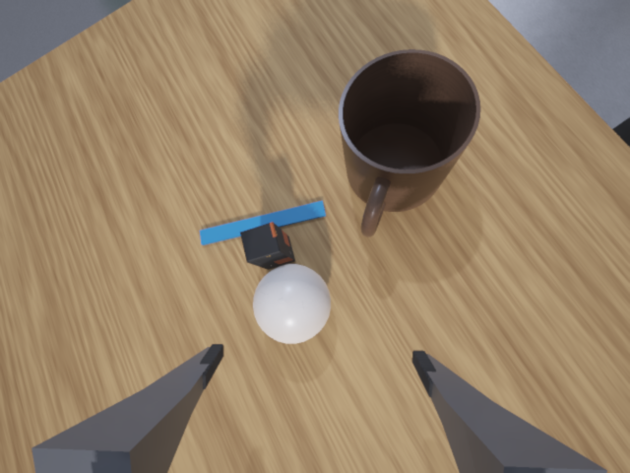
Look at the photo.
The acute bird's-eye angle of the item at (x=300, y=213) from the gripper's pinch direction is 13 degrees.
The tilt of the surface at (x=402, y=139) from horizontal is 0 degrees.
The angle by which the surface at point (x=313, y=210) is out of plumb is 90 degrees.
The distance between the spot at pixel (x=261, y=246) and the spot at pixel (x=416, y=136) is 6 in.
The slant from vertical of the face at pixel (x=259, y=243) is 90 degrees.
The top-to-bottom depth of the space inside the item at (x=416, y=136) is 3 in.
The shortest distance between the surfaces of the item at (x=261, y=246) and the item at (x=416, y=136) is 2 in.
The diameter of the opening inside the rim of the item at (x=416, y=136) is 3 in.
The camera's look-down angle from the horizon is 75 degrees.
